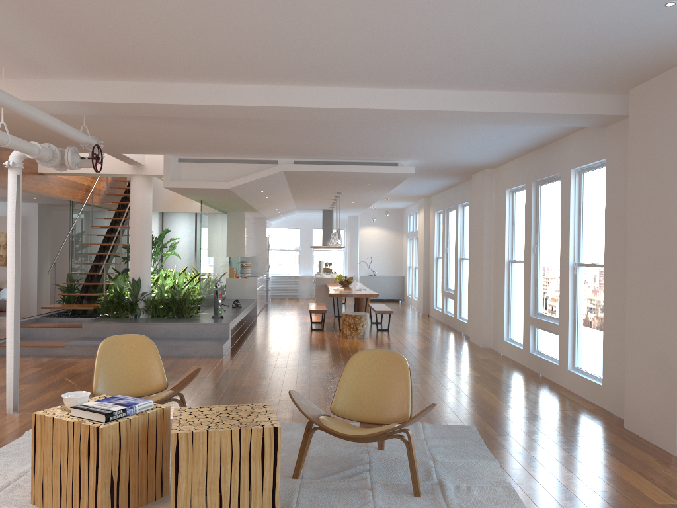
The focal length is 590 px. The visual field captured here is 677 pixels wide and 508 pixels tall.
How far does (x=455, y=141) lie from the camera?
6.69m

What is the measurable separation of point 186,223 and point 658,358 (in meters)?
10.8

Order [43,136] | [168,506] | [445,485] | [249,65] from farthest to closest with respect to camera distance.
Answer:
[43,136] → [249,65] → [445,485] → [168,506]

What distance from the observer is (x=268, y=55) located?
4.11 meters

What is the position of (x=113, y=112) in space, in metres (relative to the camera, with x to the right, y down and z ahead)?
(-1.98, -1.24, 5.16)

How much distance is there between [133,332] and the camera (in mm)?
8409

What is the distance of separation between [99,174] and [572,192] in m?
6.82

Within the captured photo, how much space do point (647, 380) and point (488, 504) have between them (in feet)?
6.59

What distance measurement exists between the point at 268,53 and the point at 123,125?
8.68 feet

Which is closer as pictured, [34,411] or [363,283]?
[34,411]

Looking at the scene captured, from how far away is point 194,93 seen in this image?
190 inches

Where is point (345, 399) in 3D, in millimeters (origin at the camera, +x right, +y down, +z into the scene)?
(47, 990, 4000)

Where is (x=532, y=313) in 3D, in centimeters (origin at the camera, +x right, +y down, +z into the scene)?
(242, 75, 731)

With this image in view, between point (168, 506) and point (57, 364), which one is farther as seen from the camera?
point (57, 364)

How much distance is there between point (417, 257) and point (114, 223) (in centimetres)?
780

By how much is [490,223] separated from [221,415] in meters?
6.53

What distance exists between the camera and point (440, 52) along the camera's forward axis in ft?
13.1

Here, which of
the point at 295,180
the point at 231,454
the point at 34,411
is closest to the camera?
the point at 231,454

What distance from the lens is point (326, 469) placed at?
3.82 m

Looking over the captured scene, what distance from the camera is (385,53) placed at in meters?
4.03

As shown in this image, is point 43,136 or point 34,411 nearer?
point 34,411

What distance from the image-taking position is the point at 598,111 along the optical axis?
4992mm

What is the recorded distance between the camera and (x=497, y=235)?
28.3ft
